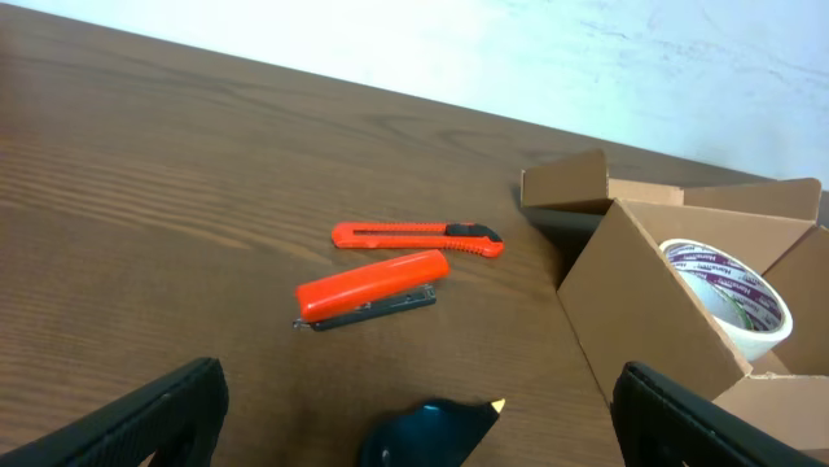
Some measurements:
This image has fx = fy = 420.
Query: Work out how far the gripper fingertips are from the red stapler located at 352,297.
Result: 6.8 inches.
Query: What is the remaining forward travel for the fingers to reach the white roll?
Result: 6.8 inches.
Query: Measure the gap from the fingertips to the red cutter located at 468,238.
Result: 10.7 inches.
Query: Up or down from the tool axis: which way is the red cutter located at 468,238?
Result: Down.
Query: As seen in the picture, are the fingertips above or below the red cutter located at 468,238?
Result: Below.
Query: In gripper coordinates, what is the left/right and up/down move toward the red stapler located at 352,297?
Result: 1.6 inches to the left, 3.1 inches down.
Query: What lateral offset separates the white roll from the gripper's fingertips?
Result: 9.2 inches to the right.
